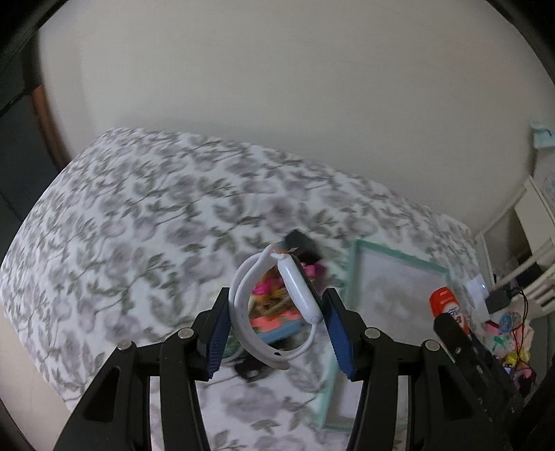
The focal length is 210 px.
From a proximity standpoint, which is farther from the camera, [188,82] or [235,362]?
[188,82]

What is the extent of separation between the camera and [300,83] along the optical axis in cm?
37.1

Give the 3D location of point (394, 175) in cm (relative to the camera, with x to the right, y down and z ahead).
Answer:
(29.8, -16.0, 46.3)

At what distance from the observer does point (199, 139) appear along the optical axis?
1.632ft

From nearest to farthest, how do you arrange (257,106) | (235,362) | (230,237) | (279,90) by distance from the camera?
(235,362), (230,237), (279,90), (257,106)

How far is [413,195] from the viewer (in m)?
0.479

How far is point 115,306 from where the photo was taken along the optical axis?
0.253 m

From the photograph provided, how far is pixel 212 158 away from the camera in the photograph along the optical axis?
17.88 inches

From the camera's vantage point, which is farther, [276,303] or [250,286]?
[276,303]

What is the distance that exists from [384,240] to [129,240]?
480 millimetres

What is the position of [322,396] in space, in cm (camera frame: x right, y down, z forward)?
(6.3, 21.4, 22.7)

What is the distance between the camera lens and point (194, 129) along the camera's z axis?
519 millimetres

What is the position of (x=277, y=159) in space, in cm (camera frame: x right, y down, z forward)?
(0.3, -18.3, 47.2)

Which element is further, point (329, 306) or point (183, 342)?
point (329, 306)

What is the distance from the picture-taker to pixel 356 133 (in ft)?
1.387

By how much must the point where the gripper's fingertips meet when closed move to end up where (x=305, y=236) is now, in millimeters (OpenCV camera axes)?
(43, -37, 184)

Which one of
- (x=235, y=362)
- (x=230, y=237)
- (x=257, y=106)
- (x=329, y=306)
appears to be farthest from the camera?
(x=257, y=106)

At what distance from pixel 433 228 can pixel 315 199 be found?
31.4 cm

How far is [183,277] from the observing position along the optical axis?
29.9 cm

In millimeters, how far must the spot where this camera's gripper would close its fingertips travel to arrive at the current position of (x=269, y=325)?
144

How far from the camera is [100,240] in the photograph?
307 millimetres

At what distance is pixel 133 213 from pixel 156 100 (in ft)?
1.279

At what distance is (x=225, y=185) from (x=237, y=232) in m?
0.119

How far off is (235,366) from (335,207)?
1.087 feet

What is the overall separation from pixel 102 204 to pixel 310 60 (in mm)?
544

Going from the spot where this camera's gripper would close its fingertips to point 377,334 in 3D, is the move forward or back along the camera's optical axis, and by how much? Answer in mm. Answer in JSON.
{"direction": "back", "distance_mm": 57}

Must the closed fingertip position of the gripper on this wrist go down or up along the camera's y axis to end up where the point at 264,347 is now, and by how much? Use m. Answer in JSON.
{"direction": "down", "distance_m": 0.025}
